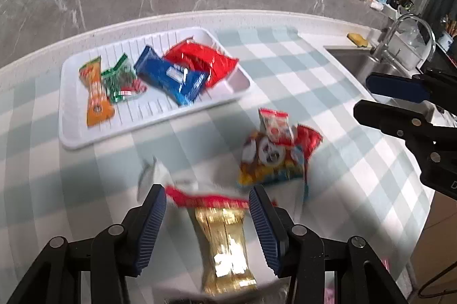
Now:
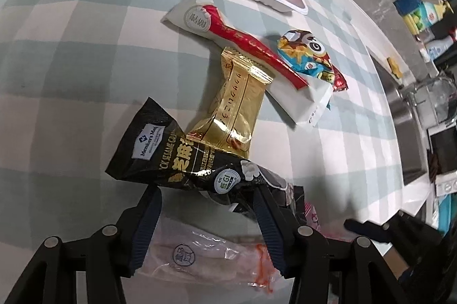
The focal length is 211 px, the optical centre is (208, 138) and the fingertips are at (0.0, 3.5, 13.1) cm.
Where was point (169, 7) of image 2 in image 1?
[137, 180]
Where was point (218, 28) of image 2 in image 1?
[184, 204]
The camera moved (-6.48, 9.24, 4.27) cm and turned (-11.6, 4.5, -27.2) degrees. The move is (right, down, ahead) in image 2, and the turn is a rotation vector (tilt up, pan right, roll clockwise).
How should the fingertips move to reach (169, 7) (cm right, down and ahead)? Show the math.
In image 1: (137, 180)
Lens distortion: too large to triangulate
Estimated depth ≈ 18.5 cm
Right of the camera ≈ -4.0 cm
Down from the camera ≈ -13.6 cm
From the fingertips = (right, down, depth) − fingertips = (-4.0, -13.6, 18.5) − (0.0, 3.5, 13.1) = (-4.0, -17.1, 5.4) cm
Would the fingertips close on that exact spot? no
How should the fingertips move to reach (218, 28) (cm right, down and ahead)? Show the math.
In image 1: (184, 204)
Lens distortion: too large to triangulate
Estimated depth ≈ 16.6 cm
Right of the camera ≈ 0.9 cm
Down from the camera ≈ -9.6 cm
From the fingertips = (right, down, depth) − fingertips = (0.9, -9.6, 16.6) − (0.0, 3.5, 13.1) = (0.9, -13.1, 3.5) cm
Would the fingertips close on that exact spot? no
